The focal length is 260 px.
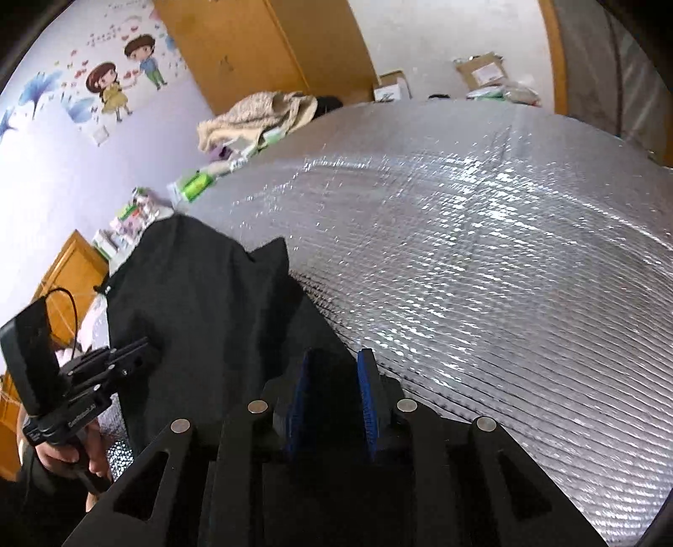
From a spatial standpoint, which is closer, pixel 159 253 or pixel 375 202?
pixel 375 202

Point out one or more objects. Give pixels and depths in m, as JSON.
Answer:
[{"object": "garment", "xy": [201, 303], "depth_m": 0.191}]

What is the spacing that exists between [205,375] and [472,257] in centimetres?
19.4

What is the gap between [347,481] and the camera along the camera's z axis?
9.1 centimetres

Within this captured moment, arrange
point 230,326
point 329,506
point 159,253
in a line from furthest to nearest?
point 159,253, point 230,326, point 329,506

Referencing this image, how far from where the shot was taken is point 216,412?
131 millimetres

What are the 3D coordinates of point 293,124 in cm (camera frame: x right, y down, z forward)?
(-13.5, -53.9, 72.2)

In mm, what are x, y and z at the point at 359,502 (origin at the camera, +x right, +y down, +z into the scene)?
(11, 92, 83)

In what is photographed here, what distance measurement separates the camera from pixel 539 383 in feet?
0.309

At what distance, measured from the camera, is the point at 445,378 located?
11.7 cm

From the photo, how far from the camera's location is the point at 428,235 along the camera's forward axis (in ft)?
0.586

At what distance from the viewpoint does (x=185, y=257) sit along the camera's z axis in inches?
9.57

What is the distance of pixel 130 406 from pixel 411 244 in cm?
26.3

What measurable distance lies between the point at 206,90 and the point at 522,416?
5.791 ft

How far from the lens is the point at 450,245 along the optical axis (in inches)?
6.52

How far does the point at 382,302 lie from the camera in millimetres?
158

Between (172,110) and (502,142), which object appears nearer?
(502,142)

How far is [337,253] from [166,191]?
1.501 meters
